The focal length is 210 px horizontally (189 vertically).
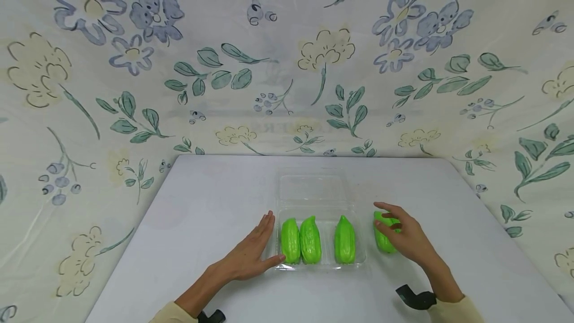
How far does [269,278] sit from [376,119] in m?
0.57

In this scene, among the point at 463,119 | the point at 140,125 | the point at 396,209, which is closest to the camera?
the point at 396,209

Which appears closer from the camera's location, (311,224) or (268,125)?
(311,224)

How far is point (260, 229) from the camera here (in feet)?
1.64

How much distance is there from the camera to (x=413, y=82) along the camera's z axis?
56.4 cm

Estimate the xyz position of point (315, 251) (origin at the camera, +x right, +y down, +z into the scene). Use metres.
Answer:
(0.051, 0.224, 0.477)

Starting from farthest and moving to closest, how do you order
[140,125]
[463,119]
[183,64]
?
1. [463,119]
2. [140,125]
3. [183,64]

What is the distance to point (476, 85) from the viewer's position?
0.54 meters

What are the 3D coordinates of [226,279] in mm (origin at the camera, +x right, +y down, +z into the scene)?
(-124, 244, 399)

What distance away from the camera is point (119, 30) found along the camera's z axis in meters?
0.41

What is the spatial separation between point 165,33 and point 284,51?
25.9cm

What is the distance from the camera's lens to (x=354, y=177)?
2.329 ft

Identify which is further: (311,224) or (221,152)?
(221,152)

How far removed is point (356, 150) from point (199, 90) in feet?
1.78

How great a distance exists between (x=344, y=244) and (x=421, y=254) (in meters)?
0.16

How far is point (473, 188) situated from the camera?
0.67 m

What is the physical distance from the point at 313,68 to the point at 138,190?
58.4cm

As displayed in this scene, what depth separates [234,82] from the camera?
1.793 feet

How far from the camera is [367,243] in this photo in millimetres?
529

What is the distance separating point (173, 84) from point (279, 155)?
1.298 feet

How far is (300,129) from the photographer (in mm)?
675

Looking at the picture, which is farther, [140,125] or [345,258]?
[140,125]

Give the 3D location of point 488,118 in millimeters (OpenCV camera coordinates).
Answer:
(554, -136, 605)
